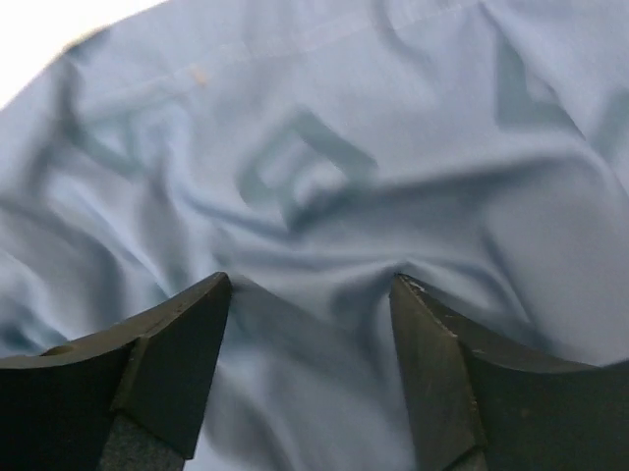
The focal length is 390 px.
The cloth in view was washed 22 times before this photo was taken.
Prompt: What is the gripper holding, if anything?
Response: Nothing clearly held between its fingers

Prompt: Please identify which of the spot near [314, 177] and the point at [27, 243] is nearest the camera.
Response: spot near [314, 177]

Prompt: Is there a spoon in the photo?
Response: No, there is no spoon in view.

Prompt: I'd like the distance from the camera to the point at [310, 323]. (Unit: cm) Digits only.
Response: 15.1

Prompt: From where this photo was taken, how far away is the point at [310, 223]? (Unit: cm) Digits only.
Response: 15.6

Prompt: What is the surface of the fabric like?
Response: Wrinkled, with soft folds

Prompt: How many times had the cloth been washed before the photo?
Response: 22 times

